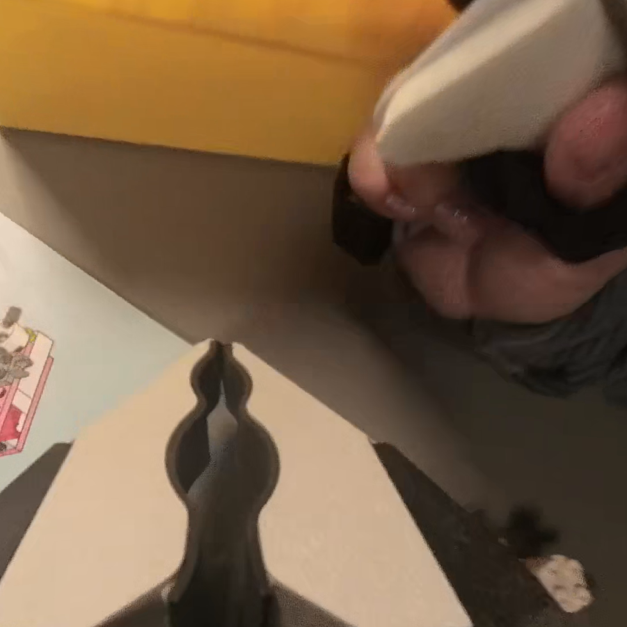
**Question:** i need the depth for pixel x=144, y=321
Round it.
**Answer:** About 7 inches.

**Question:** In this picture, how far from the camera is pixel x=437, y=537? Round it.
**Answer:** About 3 inches.

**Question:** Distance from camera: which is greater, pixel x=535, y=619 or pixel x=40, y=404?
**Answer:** Pixel x=40, y=404.

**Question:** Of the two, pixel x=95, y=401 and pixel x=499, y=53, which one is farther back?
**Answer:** Pixel x=95, y=401.

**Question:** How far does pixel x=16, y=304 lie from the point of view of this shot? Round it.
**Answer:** About 6 inches.

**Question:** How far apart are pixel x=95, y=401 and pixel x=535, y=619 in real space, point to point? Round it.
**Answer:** About 5 inches.

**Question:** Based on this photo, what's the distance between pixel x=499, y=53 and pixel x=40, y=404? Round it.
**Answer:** About 5 inches.

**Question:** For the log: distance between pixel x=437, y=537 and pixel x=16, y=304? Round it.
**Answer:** About 5 inches.

